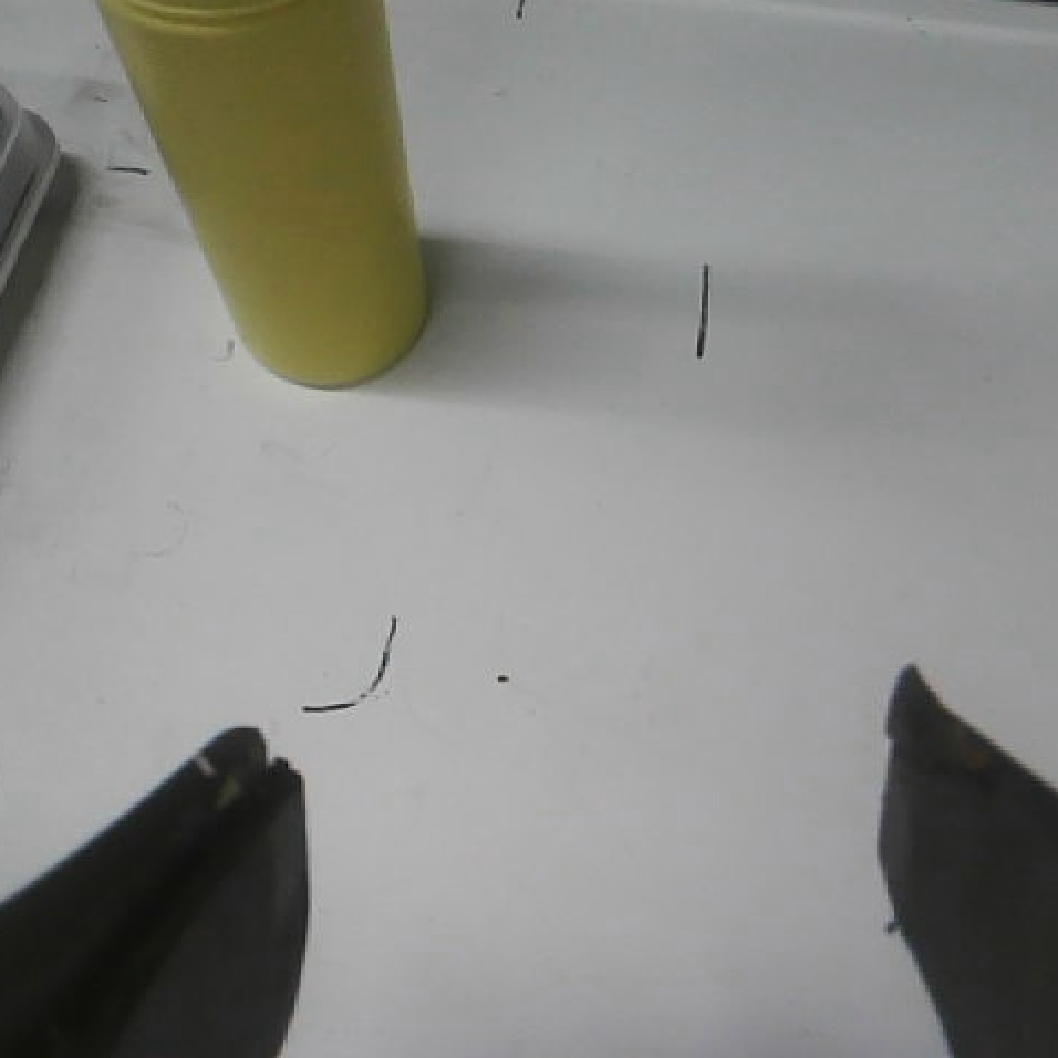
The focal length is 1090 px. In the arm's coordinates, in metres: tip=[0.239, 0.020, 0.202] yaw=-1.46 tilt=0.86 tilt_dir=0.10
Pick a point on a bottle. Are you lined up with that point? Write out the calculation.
Bottle: at (286, 187)
Where the gripper would land if it went straight down: (585, 973)
Offset right in the image ≈ -0.071 m
Offset up in the image ≈ 0.170 m
Image right, in the arm's axes = (cos(yaw), sin(yaw)) = (cos(-1.46), sin(-1.46)) = (0.111, -0.994)
Image up, in the arm's axes = (-sin(yaw), cos(yaw)) = (0.994, 0.111)
Move = offset right · image right + offset up · image up = -0.071 · (0.111, -0.994) + 0.170 · (0.994, 0.111) = (0.161, 0.089) m
Target = tip + move = (0.239, 0.020) + (0.161, 0.089) = (0.400, 0.109) m
Length of the move = √(0.161² + 0.089²) = 0.184 m
Lined up (within 0.02 m)? 0.184 ≥ 0.02, so no
